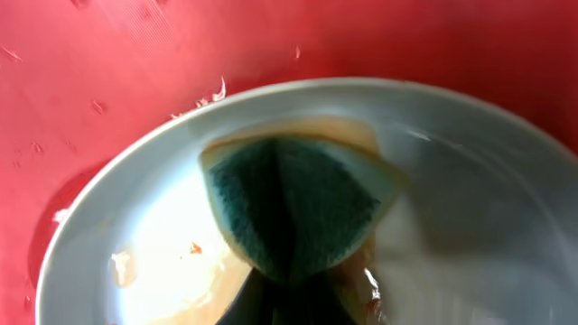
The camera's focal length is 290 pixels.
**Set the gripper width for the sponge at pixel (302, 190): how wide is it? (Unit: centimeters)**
3.7cm, roughly.

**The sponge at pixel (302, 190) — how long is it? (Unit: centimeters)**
About 5.8cm.

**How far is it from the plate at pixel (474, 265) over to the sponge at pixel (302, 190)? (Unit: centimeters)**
Best guess: 6.7cm.

